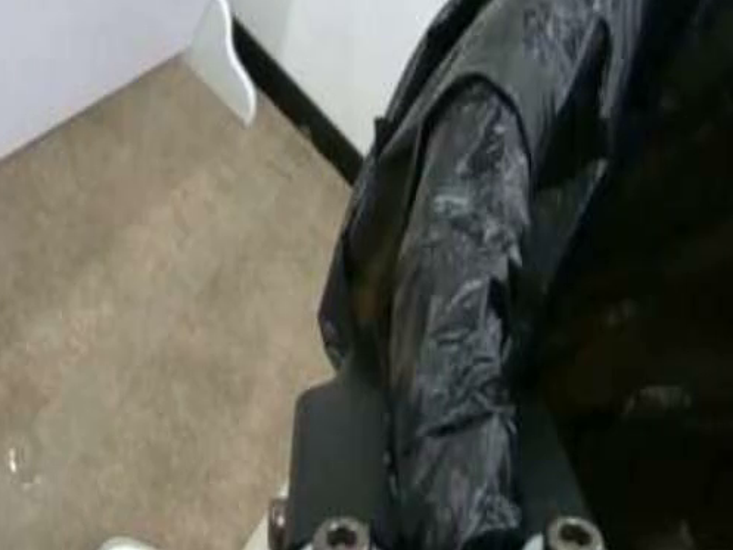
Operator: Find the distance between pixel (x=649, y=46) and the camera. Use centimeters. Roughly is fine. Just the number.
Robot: 15
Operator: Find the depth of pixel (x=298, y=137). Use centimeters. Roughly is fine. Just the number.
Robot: 129
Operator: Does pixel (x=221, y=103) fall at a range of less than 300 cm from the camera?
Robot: Yes
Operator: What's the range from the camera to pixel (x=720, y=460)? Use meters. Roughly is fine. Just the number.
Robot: 0.20
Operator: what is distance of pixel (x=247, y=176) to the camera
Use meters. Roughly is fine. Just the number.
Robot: 1.12
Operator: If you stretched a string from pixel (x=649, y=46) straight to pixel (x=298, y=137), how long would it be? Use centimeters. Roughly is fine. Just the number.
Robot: 116
